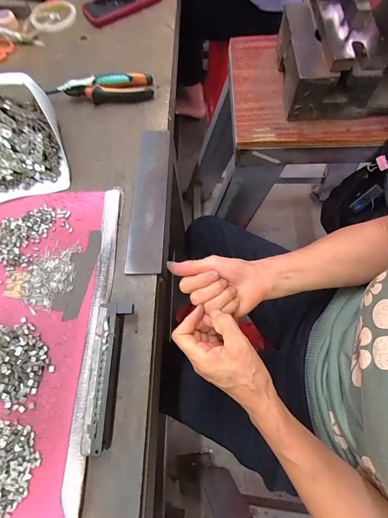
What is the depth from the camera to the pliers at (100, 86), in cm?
47.7
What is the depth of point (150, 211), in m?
0.40
